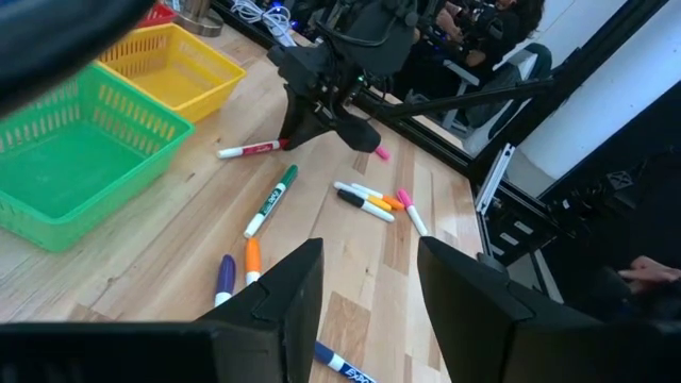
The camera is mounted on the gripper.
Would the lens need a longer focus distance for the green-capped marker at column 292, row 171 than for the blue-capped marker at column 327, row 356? Yes.
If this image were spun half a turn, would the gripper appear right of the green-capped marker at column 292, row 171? No.
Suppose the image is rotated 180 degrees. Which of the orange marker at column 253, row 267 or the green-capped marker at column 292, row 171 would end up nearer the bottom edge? The green-capped marker.
